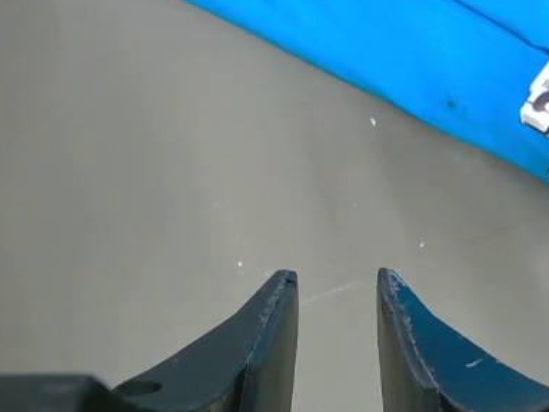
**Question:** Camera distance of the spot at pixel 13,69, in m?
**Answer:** The spot at pixel 13,69 sits about 0.386 m away.

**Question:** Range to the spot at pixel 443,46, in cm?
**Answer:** Close to 46.6 cm.

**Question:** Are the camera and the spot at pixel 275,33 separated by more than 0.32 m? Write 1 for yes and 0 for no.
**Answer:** 1

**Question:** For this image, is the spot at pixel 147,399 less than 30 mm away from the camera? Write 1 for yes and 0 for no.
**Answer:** 0

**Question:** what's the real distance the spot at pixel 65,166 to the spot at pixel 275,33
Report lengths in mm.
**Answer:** That's roughly 179 mm.

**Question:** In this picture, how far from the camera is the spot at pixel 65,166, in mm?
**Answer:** It's 386 mm away.

